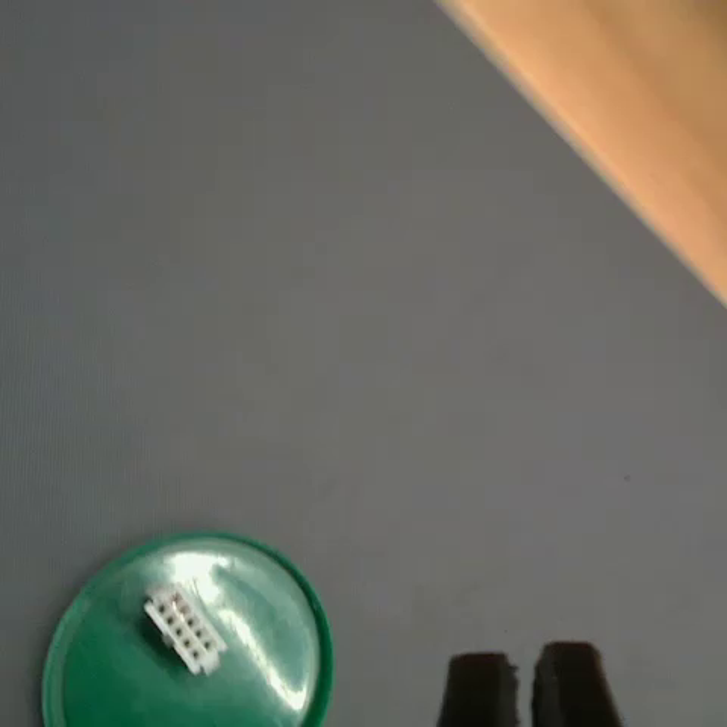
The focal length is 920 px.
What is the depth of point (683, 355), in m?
0.400
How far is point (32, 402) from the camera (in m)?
0.294
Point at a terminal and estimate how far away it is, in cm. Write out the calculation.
Pixel: (184, 630)
Edges: (158, 588), (213, 671)
Span in the image = √((213 - 158)² + (671 - 588)²) = 100 px
True span ≈ 3.2 cm
Depth = focal length × true span / span in the image = 920 × 3.2 / 100 = 29.4 cm
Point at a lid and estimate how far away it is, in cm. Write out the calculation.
Pixel: (267, 674)
Edges: (55, 630), (329, 630)
Span in the image = 329 - 55 = 274 px
True span ≈ 8.3 cm
Depth = focal length × true span / span in the image = 920 × 8.3 / 274 = 27.9 cm
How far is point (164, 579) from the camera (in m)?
0.297
